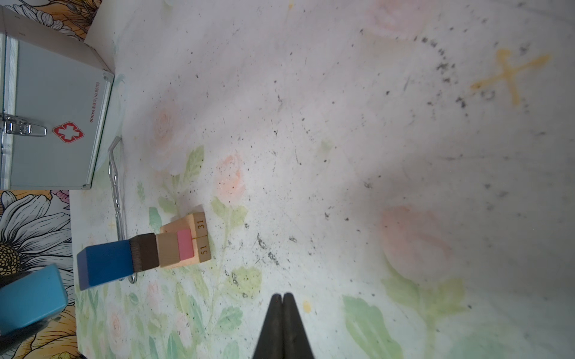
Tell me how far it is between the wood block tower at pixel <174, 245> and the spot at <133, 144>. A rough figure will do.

around 23 cm

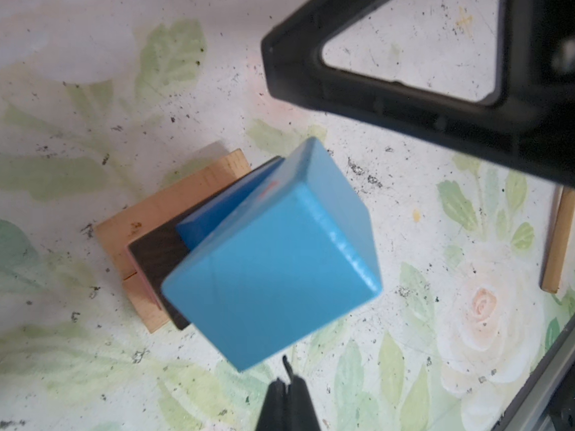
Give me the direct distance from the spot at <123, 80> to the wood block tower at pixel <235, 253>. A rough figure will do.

around 14 cm

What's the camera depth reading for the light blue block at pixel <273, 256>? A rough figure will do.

around 7 cm

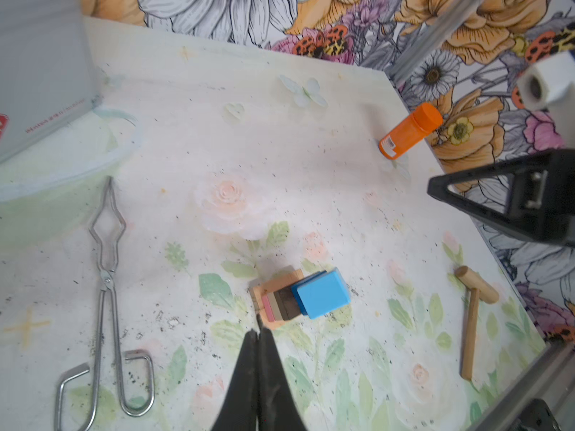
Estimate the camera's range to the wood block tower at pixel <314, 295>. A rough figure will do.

around 22 cm

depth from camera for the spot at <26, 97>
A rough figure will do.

around 21 cm

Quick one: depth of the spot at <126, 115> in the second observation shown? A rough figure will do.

around 16 cm

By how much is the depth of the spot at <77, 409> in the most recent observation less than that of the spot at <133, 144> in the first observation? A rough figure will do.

14 cm

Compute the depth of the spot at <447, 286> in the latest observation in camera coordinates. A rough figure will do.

around 48 cm

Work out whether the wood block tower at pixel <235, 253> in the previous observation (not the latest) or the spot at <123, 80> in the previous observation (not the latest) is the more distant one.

the spot at <123, 80> in the previous observation (not the latest)

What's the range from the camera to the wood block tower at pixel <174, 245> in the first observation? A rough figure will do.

around 20 cm

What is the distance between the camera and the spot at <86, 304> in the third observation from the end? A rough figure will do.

around 48 cm

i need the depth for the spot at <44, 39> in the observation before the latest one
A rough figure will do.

around 15 cm

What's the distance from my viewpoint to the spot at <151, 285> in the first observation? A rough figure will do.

around 30 cm

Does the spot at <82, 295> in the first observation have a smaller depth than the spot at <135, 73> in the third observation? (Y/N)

N

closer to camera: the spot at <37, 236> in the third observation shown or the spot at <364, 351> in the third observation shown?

the spot at <37, 236> in the third observation shown

